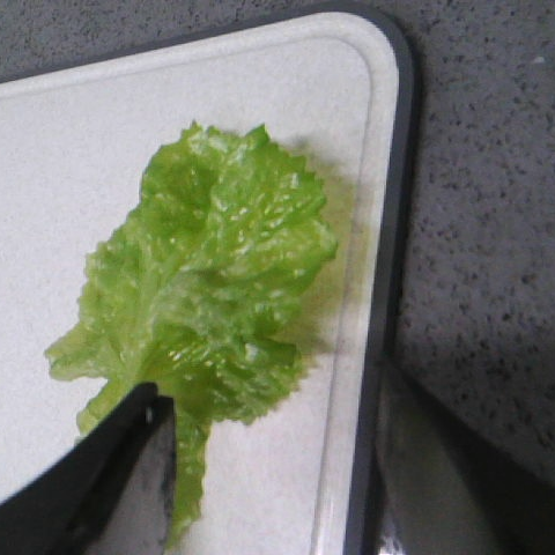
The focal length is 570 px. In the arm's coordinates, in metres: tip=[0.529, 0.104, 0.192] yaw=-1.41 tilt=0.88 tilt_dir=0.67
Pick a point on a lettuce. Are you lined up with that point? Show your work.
Lettuce: pixel (191, 291)
Where the gripper would land if lowered vertically: (395, 441)
Gap right in the image ≈ -0.051 m
Gap up in the image ≈ 0.047 m
Image right, in the arm's axes = (cos(yaw), sin(yaw)) = (cos(-1.41), sin(-1.41)) = (0.160, -0.987)
Image up, in the arm's axes = (-sin(yaw), cos(yaw)) = (0.987, 0.160)
Move = gap right × image right + gap up × image up = -0.051 × (0.160, -0.987) + 0.047 × (0.987, 0.160) = (0.038, 0.058) m
Target = tip + move = (0.529, 0.104) + (0.038, 0.058) = (0.567, 0.162) m
Length of the move = √(0.038² + 0.058²) = 0.069 m
Lined up (within 0.02 m)? 0.069 ≥ 0.02, so no
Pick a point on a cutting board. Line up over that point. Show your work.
Cutting board: pixel (22, 178)
Where the gripper would land if lowered vertically: (395, 441)
Gap right in the image ≈ -0.179 m
Gap up in the image ≈ 0.138 m
Image right, in the arm's axes = (cos(yaw), sin(yaw)) = (cos(-1.41), sin(-1.41)) = (0.160, -0.987)
Image up, in the arm's axes = (-sin(yaw), cos(yaw)) = (0.987, 0.160)
Move = gap right × image right + gap up × image up = -0.179 × (0.160, -0.987) + 0.138 × (0.987, 0.160) = (0.108, 0.199) m
Target = tip + move = (0.529, 0.104) + (0.108, 0.199) = (0.637, 0.303) m
Length of the move = √(0.108² + 0.199²) = 0.226 m
Already lined up (within 0.02 m)? 0.226 ≥ 0.02, so no
